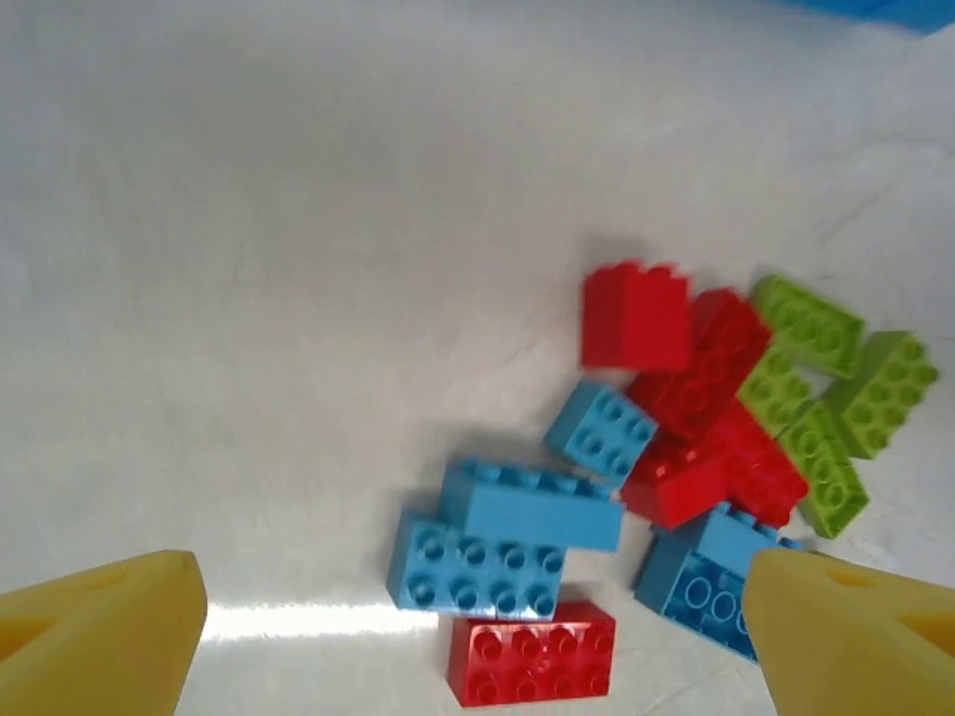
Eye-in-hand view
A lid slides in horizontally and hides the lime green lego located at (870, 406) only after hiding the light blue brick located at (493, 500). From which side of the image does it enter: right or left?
left

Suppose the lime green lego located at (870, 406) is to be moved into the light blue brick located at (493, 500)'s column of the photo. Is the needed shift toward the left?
yes

